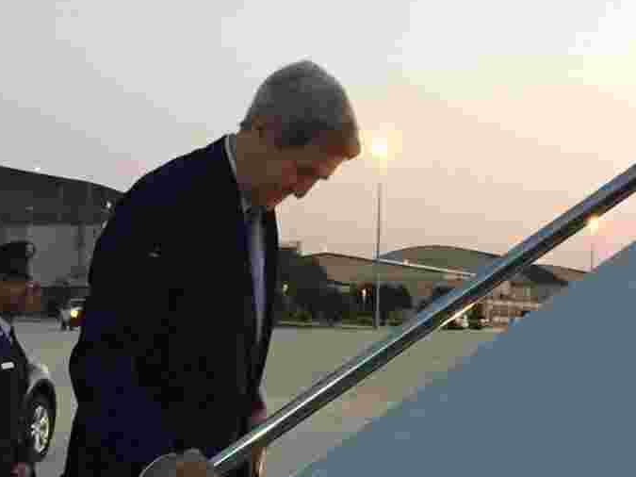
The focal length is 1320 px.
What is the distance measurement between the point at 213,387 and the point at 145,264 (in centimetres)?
26

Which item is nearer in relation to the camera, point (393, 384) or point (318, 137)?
point (318, 137)

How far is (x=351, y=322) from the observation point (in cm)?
6062

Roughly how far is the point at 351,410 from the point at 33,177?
59.8 metres

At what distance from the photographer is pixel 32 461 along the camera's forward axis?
16.1ft

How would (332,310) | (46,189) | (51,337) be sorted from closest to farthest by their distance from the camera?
(51,337) → (332,310) → (46,189)

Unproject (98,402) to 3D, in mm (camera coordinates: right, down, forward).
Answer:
(-360, 268, 2174)

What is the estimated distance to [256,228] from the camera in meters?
2.47

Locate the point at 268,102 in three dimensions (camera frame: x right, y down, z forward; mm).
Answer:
(-85, -232, 2248)

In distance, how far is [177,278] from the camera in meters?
2.24

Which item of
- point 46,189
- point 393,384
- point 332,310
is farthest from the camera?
point 46,189

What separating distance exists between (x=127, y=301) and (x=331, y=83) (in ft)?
1.66

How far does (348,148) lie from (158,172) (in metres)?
0.33

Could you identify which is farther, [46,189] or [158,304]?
[46,189]

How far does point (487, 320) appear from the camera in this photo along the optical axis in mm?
3100

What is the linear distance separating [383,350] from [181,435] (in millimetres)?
489

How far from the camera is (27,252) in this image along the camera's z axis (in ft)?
16.3

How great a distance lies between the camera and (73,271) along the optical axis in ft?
208

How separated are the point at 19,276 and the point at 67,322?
39708 mm

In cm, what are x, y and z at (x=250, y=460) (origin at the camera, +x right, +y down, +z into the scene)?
(-11, 36, 214)

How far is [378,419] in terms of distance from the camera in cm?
185

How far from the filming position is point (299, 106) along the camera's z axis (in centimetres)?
222

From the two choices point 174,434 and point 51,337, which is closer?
point 174,434
